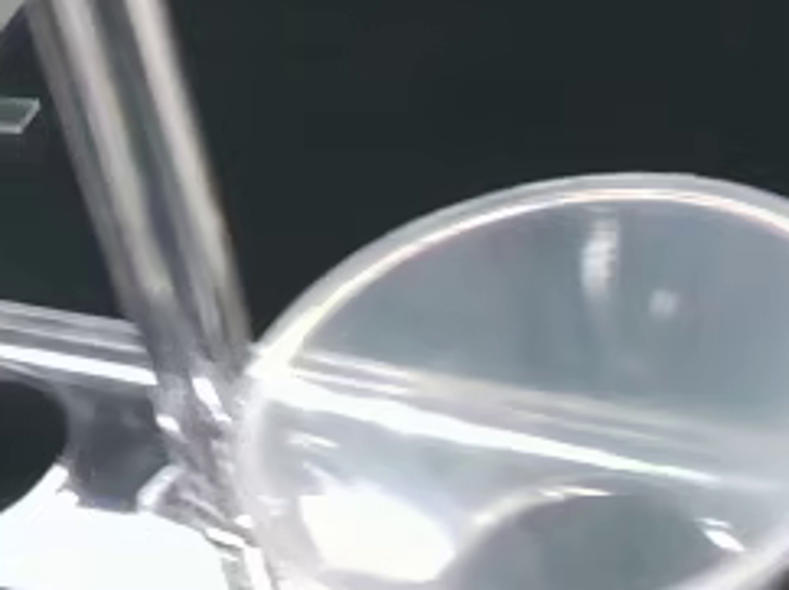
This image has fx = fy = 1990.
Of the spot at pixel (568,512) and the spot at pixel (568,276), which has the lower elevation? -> spot at pixel (568,512)
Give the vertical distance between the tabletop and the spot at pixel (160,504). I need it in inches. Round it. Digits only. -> 7
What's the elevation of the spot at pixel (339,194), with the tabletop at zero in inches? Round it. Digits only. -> 0
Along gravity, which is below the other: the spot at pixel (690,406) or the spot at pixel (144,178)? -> spot at pixel (690,406)
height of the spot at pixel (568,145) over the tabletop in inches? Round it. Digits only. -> 0
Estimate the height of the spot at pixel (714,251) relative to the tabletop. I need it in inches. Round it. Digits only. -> 8
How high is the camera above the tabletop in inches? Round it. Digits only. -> 15
